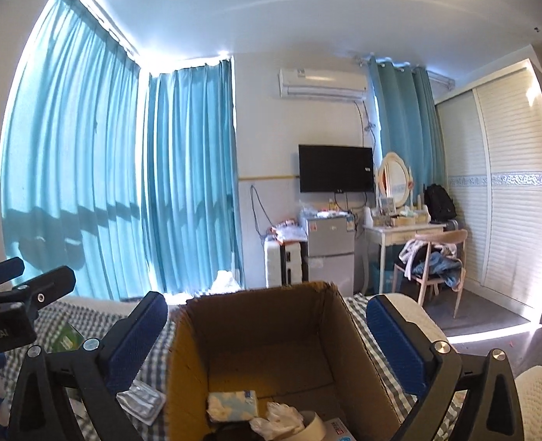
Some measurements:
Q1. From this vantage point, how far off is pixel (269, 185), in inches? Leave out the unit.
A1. 86.0

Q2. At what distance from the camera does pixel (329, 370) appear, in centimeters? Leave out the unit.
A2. 34.2

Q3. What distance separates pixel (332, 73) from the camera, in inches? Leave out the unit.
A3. 77.8

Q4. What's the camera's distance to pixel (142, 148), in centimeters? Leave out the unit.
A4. 206.1

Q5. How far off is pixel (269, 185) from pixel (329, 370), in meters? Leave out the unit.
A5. 1.932

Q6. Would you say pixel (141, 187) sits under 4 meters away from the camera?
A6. Yes.

